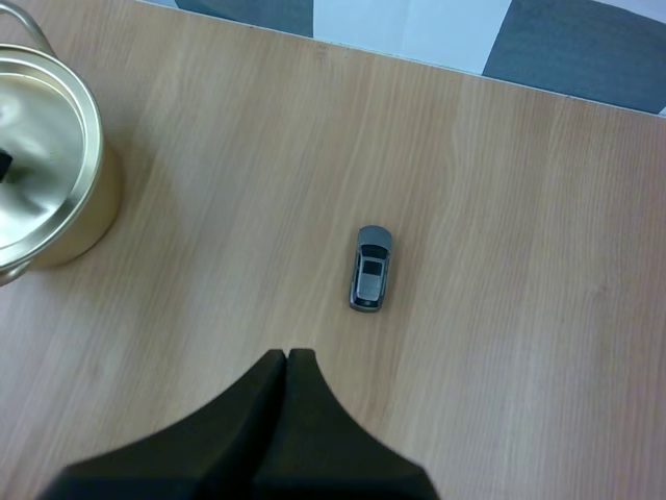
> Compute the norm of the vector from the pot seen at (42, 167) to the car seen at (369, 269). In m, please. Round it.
0.24 meters.
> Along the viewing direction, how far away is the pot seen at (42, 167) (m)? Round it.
0.28 meters.
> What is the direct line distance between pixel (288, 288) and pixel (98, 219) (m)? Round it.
0.16 meters.
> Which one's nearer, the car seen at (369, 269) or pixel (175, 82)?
The car seen at (369, 269).
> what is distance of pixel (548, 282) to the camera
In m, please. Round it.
0.32 meters.
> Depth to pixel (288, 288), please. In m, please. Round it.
0.32 meters.
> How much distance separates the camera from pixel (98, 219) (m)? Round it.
0.31 meters.
